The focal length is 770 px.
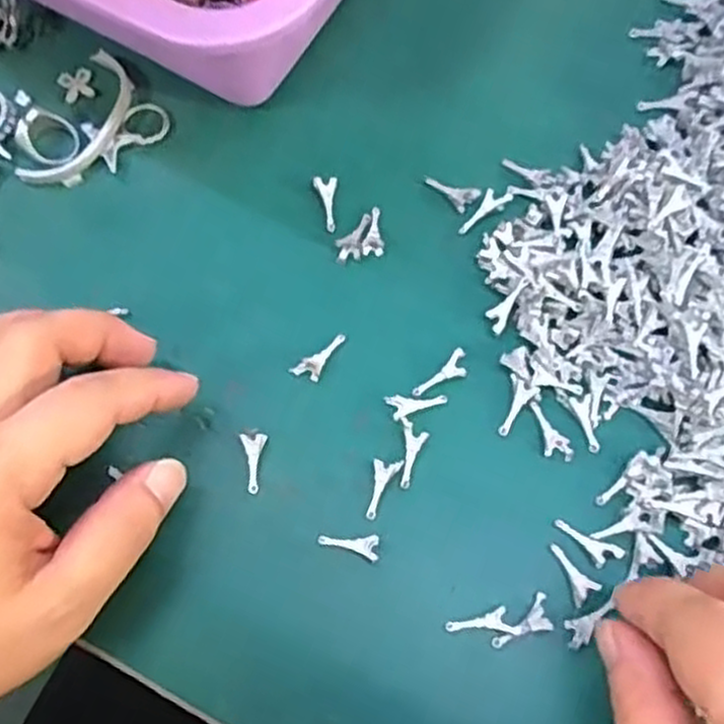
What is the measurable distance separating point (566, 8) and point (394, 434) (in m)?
0.210

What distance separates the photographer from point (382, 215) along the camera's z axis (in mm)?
303

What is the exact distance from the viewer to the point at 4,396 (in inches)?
8.96

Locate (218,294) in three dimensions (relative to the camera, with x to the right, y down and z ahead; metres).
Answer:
(-0.055, -0.026, 0.293)

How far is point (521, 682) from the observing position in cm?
25.3

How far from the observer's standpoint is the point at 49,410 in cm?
22.2

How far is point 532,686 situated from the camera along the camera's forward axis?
25.3 centimetres

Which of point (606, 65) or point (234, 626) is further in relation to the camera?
point (606, 65)

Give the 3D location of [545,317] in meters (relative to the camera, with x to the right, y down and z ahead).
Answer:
(0.068, -0.016, 0.283)

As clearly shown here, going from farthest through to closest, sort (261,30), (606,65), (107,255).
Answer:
(606,65)
(107,255)
(261,30)

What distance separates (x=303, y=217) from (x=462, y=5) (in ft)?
0.422

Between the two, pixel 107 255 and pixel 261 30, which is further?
pixel 107 255

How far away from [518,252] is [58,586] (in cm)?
19.4

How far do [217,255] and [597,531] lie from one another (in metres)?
0.173

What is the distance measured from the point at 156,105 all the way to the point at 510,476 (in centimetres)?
20.8

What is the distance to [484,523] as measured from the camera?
0.874 ft

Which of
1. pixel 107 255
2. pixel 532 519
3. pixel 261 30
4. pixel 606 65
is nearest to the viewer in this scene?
pixel 261 30

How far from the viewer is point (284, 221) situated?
0.993 feet

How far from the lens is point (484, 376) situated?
0.921 feet

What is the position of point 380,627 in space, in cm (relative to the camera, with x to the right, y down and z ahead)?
(0.6, 8.7, 25.2)

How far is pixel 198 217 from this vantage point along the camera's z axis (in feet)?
0.996

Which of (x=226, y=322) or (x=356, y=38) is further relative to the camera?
(x=356, y=38)

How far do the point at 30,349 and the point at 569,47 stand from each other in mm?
255
